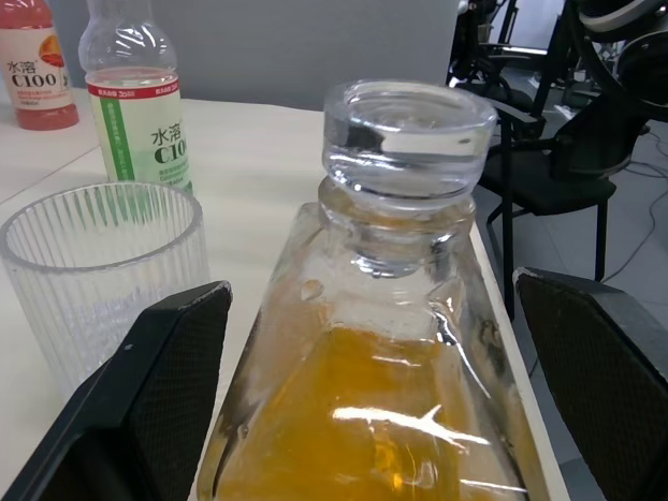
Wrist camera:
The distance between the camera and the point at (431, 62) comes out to 60.7 centimeters.
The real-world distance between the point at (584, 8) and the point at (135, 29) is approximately 30.5 centimeters.
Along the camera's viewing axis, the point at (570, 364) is 7.7 centimeters out.
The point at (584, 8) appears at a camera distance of 28.6 centimeters.
